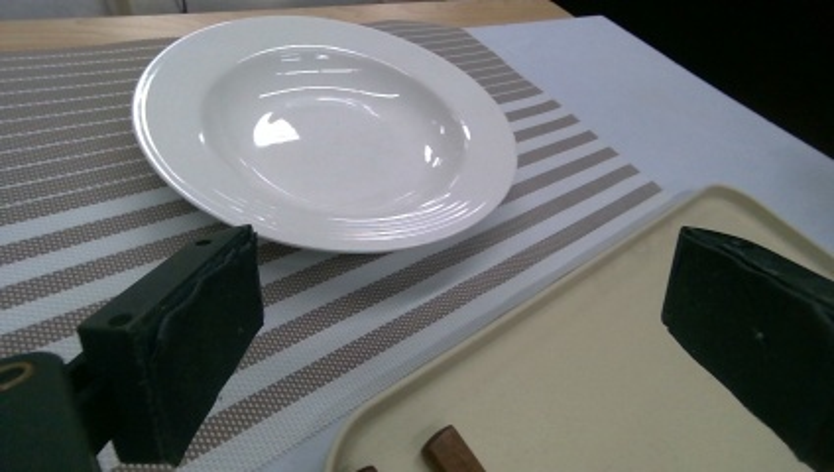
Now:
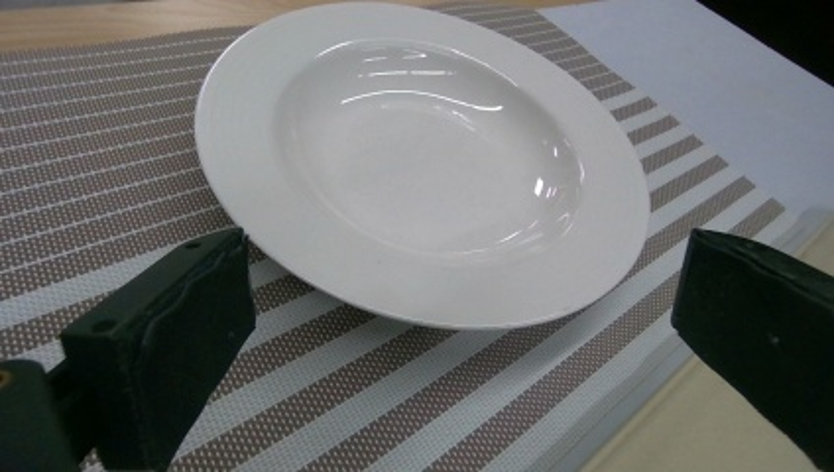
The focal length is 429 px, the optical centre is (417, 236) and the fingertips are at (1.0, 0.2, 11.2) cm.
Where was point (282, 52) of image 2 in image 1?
[208, 56]
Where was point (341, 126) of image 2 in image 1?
[261, 116]
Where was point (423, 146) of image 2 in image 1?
[329, 128]
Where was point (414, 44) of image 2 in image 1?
[325, 49]
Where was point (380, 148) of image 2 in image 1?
[291, 131]
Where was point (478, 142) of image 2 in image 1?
[381, 125]
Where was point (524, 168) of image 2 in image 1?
[418, 143]
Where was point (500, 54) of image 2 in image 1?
[404, 56]
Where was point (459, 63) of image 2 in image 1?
[363, 63]
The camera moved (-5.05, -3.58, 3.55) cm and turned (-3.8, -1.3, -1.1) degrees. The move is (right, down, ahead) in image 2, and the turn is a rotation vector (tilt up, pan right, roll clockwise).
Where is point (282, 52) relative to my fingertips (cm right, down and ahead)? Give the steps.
Same point in image 1: (208, 56)
Lens distortion: small
Corrected for the turn = (208, 56) rotated by (3.8, 1.3, 1.1) degrees = (217, 20)
Shift in x = 217 - 282 = -65 px
Pixels from centre = 217 - 417 = -200 px
Depth = (focal length · move right - pixels from centre · move ahead) / shift = (429 · (-5.05) - (-200) · 3.55) / (-65) = (-2166.45 - (-710)) / (-65) = -1456.45 / (-65) = 22.4 cm
Right of the camera ≈ -7.1 cm
Down from the camera ≈ -9.8 cm
Offset = (right, down, depth) - fingertips = (-7.1, -9.8, 22.4) - (1.0, 0.2, 11.2) = (-8.1, -10.0, 11.2) cm
Between the fingers? no
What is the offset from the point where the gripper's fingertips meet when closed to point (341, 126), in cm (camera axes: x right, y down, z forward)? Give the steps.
Same point in image 1: (261, 116)
Lens distortion: small
Corrected for the turn = (261, 116) rotated by (3.8, 1.3, 1.1) degrees = (271, 83)
Shift in x = 271 - 341 = -70 px
Pixels from centre = 271 - 417 = -146 px
Depth = (focal length · move right - pixels from centre · move ahead) / shift = (429 · (-5.05) - (-146) · 3.55) / (-70) = (-2166.45 - (-518.3)) / (-70) = -1648.15 / (-70) = 23.5 cm
Right of the camera = (x - centre x) · depth / focal length = (341 - 417) · 23.5 / 429 = -4.2 cm
Down from the camera = (y - centre y) · depth / focal length = (126 - 236) · 23.5 / 429 = -6.0 cm
Offset = (right, down, depth) - fingertips = (-4.2, -6.0, 23.5) - (1.0, 0.2, 11.2) = (-5.2, -6.2, 12.3) cm
Between the fingers? no
